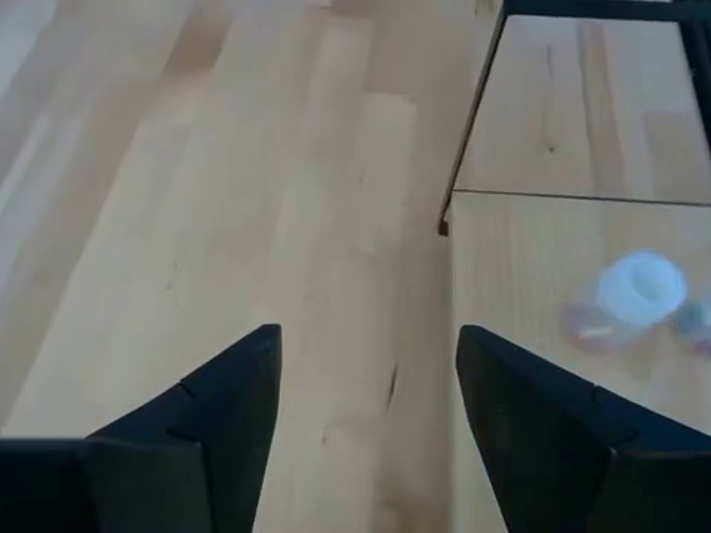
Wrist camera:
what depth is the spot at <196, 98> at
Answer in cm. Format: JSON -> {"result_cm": 42.2}
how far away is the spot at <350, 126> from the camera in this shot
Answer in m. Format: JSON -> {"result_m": 0.410}
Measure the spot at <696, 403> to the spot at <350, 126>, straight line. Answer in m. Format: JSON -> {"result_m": 0.305}
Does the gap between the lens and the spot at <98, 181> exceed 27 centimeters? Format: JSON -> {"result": true}
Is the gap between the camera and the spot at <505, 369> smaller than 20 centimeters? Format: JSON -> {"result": true}
